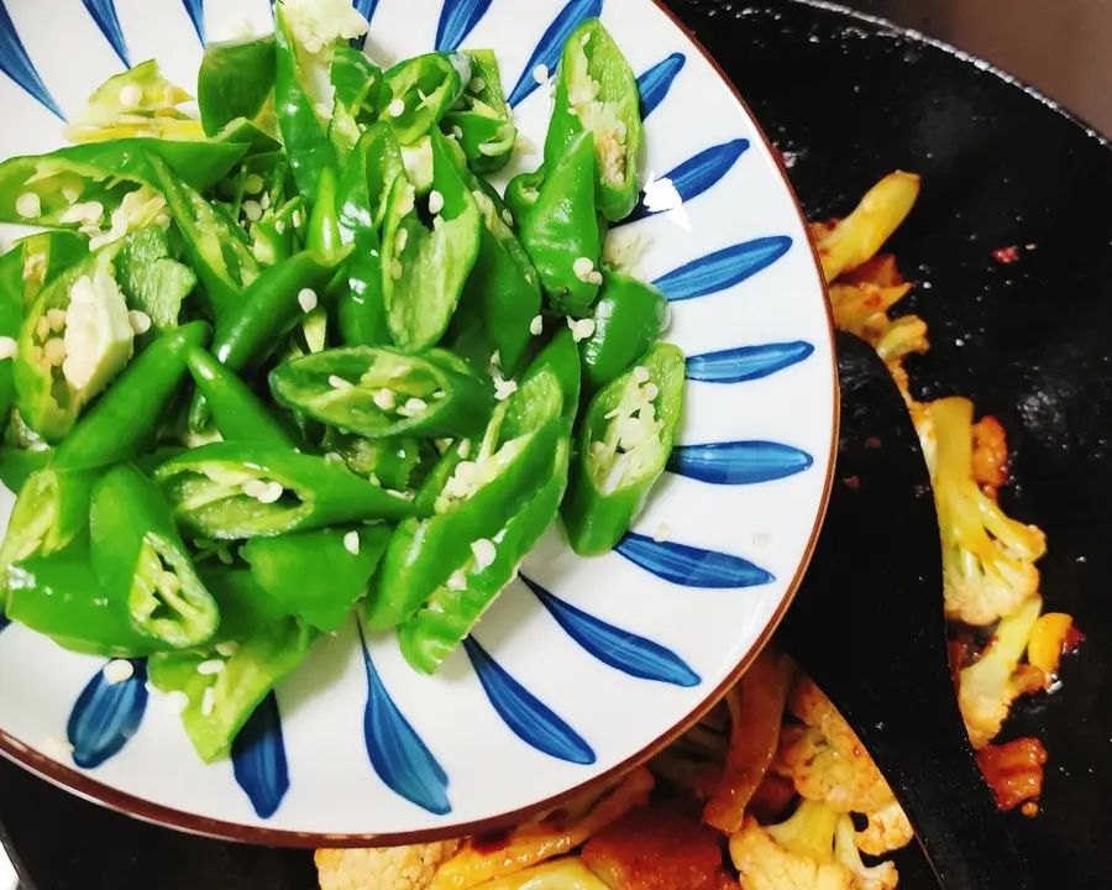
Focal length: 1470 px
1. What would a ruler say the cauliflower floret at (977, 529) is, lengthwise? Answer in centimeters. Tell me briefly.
6cm end to end.
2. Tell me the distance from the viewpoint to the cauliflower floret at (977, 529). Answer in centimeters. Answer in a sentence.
It's 38cm away.
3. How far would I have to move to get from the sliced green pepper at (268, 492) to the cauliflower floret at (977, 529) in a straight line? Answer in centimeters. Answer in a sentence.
The distance is about 20cm.
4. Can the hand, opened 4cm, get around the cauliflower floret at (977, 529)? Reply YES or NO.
YES
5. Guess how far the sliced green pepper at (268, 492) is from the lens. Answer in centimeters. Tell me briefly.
Close to 26cm.
